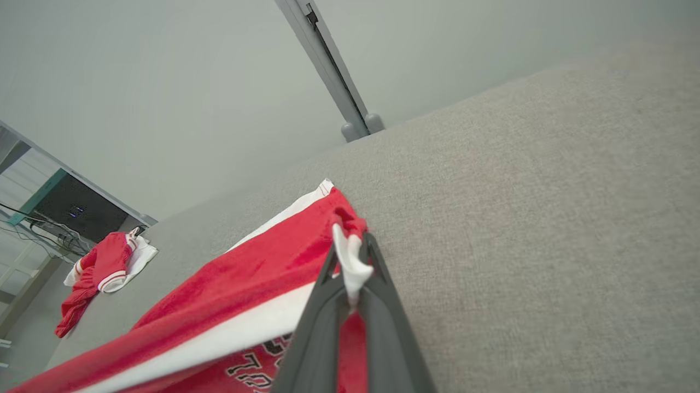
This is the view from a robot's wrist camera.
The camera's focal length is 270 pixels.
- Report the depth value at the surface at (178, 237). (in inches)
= 18.4
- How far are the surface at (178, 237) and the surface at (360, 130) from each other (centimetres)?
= 51.8
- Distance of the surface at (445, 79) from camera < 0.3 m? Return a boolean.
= False
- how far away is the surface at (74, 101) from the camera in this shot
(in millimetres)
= 733
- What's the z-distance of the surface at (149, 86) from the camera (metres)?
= 0.690
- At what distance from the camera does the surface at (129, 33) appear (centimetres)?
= 58.9
